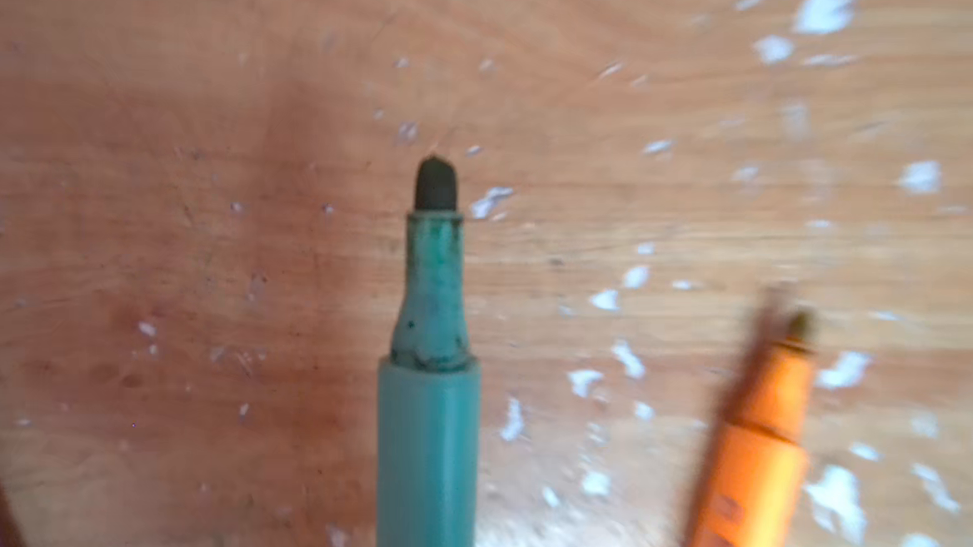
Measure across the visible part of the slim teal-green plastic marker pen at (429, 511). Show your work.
Actual size ≈ 1.2 cm
Opposite edges: (377, 511), (474, 512)
Size in the image = sqrt((474 - 377)^2 + (512 - 511)^2) = 97 px
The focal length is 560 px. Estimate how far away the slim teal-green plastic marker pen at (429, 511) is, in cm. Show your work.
Depth = focal length * actual size / size in the image = 560 * 1.2 / 97 = 6.9 cm
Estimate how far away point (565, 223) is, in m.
0.120
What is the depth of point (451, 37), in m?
0.113
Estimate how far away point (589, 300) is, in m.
0.123
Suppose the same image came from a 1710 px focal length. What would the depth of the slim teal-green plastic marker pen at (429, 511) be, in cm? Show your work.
Depth = focal length * actual size / size in the image = 1710 * 1.2 / 97 = 21.2 cm
